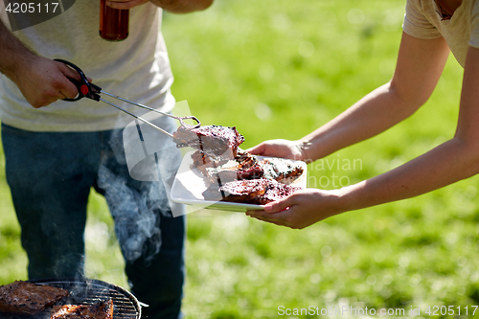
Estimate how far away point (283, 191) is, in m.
3.147
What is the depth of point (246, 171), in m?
3.210
